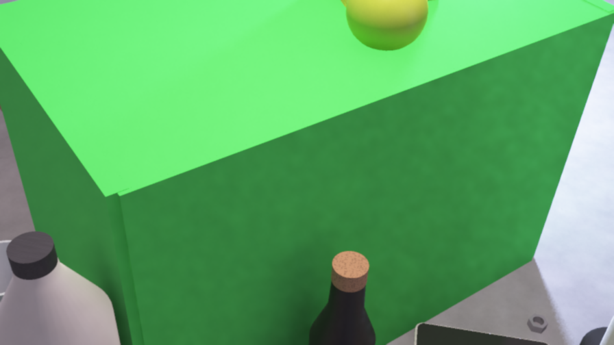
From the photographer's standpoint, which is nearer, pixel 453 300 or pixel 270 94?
pixel 270 94

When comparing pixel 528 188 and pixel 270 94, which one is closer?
pixel 270 94

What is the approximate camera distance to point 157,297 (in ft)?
1.764

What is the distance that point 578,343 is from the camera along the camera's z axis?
82.0 cm

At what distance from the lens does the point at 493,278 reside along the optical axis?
0.881m

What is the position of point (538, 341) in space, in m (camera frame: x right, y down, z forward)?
(0.262, 0.191, 0.811)

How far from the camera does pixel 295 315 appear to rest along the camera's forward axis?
66.4cm

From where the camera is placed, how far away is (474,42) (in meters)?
0.639

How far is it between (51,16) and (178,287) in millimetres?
281

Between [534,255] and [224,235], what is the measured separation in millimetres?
525

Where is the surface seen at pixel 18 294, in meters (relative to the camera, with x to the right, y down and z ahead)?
(-0.195, 0.082, 0.483)

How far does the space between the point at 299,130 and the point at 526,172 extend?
34.9 cm

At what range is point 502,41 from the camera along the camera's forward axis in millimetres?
643

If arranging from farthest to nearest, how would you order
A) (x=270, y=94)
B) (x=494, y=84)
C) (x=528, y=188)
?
(x=528, y=188), (x=494, y=84), (x=270, y=94)

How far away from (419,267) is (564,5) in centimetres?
30.0

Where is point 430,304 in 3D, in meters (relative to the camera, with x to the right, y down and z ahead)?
(0.140, 0.151, 0.818)

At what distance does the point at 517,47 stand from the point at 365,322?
27.7cm

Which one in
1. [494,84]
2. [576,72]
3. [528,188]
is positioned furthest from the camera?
[528,188]

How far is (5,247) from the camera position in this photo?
79.2 cm

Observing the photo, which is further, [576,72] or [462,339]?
[462,339]

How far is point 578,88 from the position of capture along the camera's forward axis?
2.424 feet

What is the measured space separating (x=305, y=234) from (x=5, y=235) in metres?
0.497

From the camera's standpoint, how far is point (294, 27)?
64.7 centimetres
